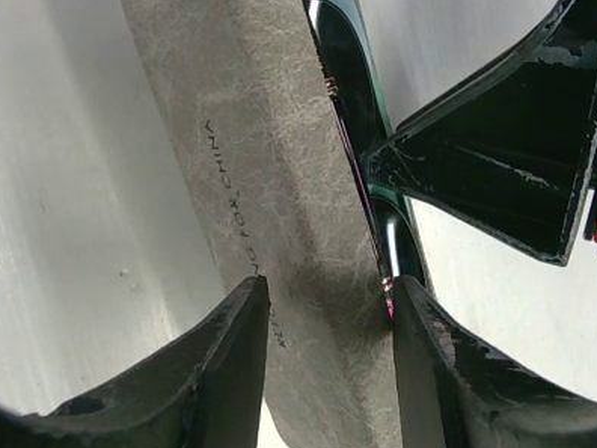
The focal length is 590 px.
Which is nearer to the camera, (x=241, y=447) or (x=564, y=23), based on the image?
(x=241, y=447)

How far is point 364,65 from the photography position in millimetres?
209

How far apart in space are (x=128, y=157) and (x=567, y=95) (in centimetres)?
13.5

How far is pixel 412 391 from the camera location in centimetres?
10.6

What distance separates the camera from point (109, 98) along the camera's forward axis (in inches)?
7.46

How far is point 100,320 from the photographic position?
7.66 inches

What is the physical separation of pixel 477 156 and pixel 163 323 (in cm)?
11.8

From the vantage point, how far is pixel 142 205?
0.197 m

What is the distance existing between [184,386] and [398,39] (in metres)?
0.193

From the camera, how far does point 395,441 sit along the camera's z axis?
0.153 metres

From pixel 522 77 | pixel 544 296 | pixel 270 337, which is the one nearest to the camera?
pixel 522 77

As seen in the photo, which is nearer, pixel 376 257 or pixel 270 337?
pixel 376 257

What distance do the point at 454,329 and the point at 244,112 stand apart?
0.070 m

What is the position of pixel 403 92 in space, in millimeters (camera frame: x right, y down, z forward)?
(44, -55, 241)

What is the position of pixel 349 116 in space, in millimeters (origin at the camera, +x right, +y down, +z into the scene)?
(18, -39, 211)

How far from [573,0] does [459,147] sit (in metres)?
0.057

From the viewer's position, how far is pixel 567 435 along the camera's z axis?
0.135ft

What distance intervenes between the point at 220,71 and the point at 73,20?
7.0 centimetres

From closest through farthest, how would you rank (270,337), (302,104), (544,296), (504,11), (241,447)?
(241,447)
(302,104)
(270,337)
(504,11)
(544,296)

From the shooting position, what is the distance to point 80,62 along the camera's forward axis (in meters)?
0.185

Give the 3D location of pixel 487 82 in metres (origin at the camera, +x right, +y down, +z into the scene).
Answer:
(0.056, -0.042, 0.169)

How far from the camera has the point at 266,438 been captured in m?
0.226
